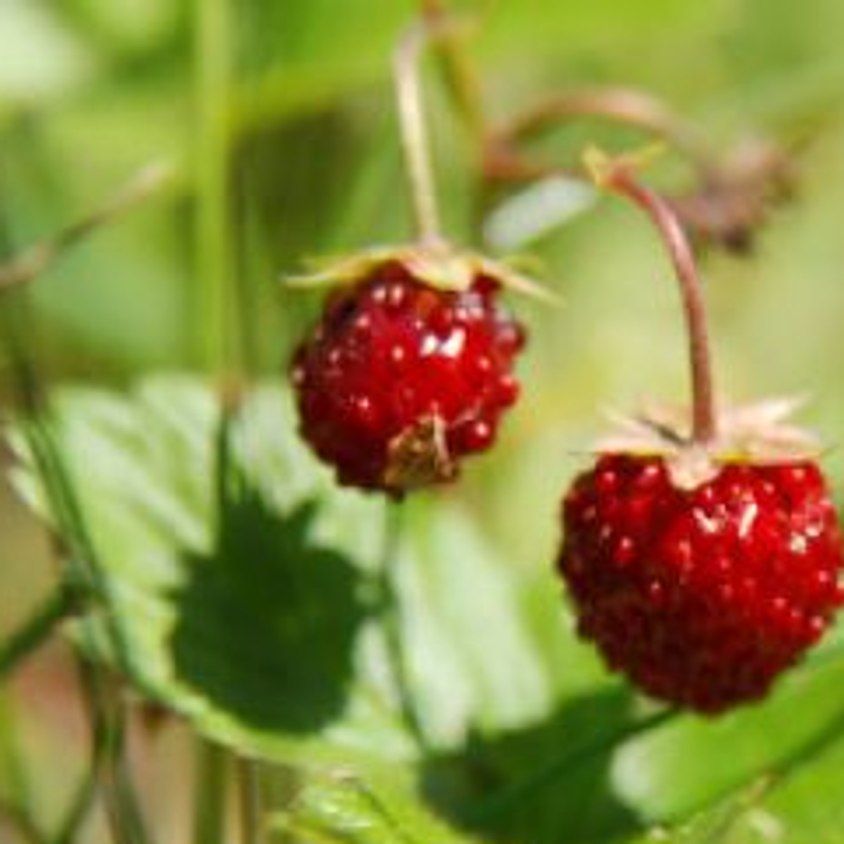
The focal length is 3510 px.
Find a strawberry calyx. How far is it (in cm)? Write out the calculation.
Position in the image: (414, 264)
Opposite edges: (292, 274), (555, 295)
Span in pixels = √((555 − 292)² + (295 − 274)²) = 264 px
Actual span ≈ 1.1 cm
Depth = focal length × actual span / span in pixels = 3510 × 1.1 / 264 = 14.6 cm
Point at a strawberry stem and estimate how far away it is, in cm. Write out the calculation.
Position in the image: (688, 295)
Opposite edges: (625, 166), (712, 439)
Span in pixels = √((712 − 625)² + (439 − 166)²) = 287 px
Actual span ≈ 1.2 cm
Depth = focal length × actual span / span in pixels = 3510 × 1.2 / 287 = 14.7 cm
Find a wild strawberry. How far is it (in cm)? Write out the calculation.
Position in the image: (698, 527)
Opposite edges: (621, 162), (719, 709)
Span in pixels = √((719 − 621)² + (709 − 162)²) = 556 px
Actual span ≈ 2.3 cm
Depth = focal length × actual span / span in pixels = 3510 × 2.3 / 556 = 14.5 cm
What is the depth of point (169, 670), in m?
0.150
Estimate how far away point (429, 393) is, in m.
0.145
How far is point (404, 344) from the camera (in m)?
0.145
